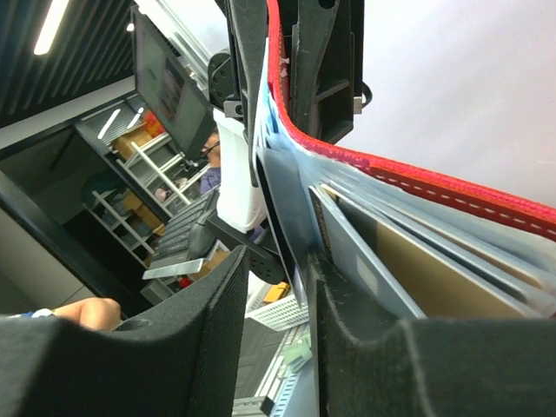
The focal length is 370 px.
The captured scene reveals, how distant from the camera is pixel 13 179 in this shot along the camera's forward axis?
12.770ft

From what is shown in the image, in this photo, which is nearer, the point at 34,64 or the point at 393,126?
the point at 393,126

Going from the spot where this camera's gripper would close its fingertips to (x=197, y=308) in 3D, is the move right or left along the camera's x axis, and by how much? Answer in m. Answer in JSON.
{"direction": "left", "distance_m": 0.019}

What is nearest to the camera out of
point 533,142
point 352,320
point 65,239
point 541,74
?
point 352,320

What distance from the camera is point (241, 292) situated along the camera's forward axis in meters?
0.12

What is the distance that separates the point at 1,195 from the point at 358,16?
4418 millimetres

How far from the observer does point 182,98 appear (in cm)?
63.3

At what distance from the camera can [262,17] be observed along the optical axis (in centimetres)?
16.3

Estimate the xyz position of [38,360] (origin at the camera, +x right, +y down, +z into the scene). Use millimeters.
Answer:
(-21, 13, 33)

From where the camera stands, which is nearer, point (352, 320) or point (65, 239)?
point (352, 320)

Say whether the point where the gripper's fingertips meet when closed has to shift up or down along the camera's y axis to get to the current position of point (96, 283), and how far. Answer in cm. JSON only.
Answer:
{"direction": "down", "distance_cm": 76.8}

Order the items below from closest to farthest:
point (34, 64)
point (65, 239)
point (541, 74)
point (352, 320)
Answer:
point (352, 320) < point (541, 74) < point (34, 64) < point (65, 239)

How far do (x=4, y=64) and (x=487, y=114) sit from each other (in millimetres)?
3708

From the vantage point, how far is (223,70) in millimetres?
302

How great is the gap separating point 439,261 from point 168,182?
4.55 m

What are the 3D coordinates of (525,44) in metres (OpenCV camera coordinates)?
(0.337, -0.223, 0.488)

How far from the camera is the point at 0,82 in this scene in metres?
3.22

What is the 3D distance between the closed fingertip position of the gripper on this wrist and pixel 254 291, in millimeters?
909

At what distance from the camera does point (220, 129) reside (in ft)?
1.20

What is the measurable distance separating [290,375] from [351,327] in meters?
0.79

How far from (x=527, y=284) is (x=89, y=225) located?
4776 millimetres

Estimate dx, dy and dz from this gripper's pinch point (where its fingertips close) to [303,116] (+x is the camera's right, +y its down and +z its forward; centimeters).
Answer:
(1.0, -5.6, 0.2)

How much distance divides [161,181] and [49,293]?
5.480 ft

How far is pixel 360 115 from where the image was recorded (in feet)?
2.13

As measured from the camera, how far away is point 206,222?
589 millimetres

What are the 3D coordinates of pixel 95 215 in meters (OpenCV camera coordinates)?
(-2.099, 0.075, 4.398)
